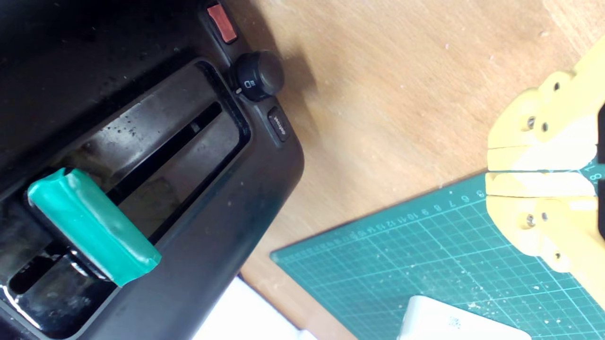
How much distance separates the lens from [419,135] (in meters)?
0.32

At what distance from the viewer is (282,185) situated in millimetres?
320

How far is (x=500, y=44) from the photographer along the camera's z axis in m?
0.24

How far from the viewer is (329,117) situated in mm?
347

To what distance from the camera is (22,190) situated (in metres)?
0.16

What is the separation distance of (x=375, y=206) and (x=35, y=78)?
32.7cm

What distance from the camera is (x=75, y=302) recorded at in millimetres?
176

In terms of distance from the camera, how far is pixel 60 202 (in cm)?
15.7

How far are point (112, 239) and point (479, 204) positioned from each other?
0.31m

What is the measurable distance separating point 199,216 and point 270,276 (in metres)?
0.42

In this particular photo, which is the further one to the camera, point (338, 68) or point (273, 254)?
point (273, 254)

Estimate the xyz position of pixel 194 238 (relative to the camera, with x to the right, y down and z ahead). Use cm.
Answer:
(-6.6, 4.1, 23.3)

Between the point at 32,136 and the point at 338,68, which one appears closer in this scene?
the point at 32,136

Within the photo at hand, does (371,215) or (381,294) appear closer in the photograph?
(371,215)

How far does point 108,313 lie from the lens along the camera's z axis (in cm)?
18.5

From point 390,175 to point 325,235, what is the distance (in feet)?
0.48

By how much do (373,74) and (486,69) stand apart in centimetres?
8.4

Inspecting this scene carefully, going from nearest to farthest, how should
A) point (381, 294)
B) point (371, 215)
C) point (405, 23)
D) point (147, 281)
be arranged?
point (147, 281)
point (405, 23)
point (371, 215)
point (381, 294)

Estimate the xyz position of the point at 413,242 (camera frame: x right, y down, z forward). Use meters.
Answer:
(0.139, 0.075, 0.404)

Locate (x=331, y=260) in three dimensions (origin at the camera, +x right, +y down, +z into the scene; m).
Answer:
(0.055, 0.120, 0.502)

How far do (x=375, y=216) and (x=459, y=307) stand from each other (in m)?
0.17

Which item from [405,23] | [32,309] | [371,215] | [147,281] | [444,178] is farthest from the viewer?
[371,215]

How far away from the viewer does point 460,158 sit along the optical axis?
31.2 cm
